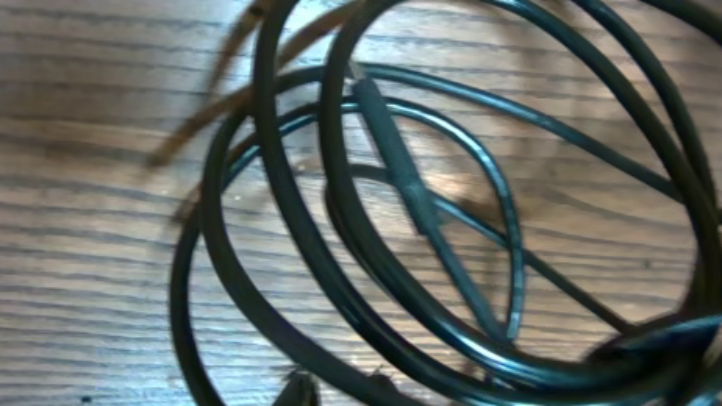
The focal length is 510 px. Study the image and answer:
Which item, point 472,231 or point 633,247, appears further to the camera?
point 633,247

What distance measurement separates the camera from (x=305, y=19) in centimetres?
13.6

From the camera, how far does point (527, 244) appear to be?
17.8 centimetres

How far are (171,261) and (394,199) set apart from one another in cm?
6.7

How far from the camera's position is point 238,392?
15.1 cm

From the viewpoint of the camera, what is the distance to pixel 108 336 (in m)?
0.134

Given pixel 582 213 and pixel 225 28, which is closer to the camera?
pixel 225 28

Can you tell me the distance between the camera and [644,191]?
19.2 cm

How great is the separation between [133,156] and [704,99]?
198 millimetres

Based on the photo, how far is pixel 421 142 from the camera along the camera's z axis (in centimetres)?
15.5

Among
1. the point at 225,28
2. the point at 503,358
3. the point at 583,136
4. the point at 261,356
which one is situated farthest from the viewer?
the point at 583,136

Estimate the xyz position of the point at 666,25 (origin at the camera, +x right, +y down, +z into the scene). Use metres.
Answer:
(0.105, -0.061, 0.179)

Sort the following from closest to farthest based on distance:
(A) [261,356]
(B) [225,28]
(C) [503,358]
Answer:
1. (C) [503,358]
2. (B) [225,28]
3. (A) [261,356]

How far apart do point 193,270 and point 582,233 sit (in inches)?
5.32

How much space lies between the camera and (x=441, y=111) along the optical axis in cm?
15.5

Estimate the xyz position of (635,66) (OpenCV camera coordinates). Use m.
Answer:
(0.094, -0.047, 0.178)

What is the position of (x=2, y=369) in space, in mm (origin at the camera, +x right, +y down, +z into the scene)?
(-93, 43, 127)

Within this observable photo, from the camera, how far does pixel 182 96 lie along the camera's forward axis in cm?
12.9

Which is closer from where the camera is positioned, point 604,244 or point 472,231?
point 472,231

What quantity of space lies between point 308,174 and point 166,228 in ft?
0.136

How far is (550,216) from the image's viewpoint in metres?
0.179

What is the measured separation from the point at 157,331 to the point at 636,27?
18.1 cm
